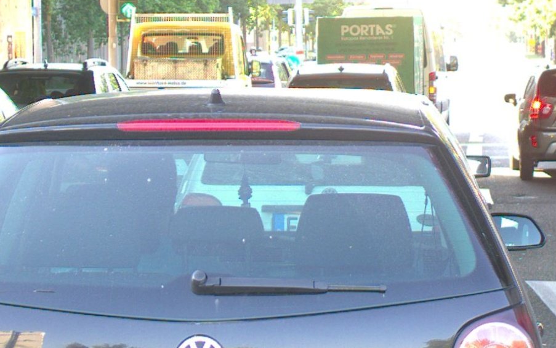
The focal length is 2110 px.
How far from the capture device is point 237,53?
3605 cm

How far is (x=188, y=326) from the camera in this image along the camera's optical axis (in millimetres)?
4403

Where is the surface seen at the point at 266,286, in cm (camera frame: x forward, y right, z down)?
(447, -2, 23)

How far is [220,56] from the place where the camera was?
36.0 m

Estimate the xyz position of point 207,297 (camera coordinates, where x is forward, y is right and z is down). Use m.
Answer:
(4.40, -0.15, 0.25)

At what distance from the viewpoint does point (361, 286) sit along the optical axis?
4.51 metres

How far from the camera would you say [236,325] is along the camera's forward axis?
4419 millimetres

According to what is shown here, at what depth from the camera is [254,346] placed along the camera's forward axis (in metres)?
4.44

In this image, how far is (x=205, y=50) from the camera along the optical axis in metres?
36.0

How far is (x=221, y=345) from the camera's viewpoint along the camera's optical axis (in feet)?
14.6

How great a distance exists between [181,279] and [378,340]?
53 centimetres

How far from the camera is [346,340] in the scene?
4441 mm

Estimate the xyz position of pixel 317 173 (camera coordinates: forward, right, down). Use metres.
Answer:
(4.66, 0.09, 0.00)
